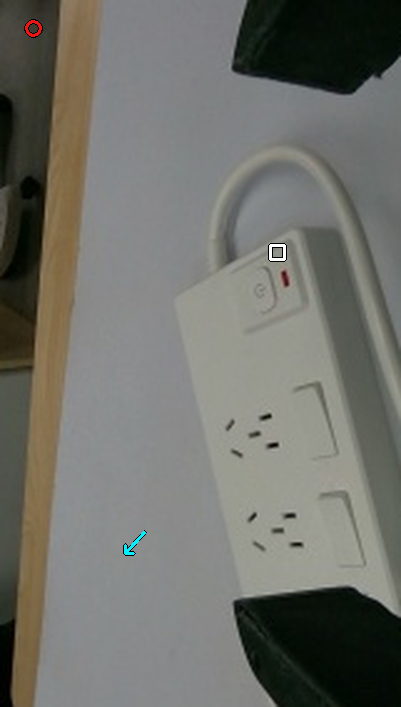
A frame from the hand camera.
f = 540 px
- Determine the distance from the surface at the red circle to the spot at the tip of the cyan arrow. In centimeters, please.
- Around 176.8 cm, point to point.
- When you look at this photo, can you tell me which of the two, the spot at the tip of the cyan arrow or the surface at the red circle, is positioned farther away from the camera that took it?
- The surface at the red circle is farther.
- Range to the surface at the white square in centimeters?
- 22.0 cm.
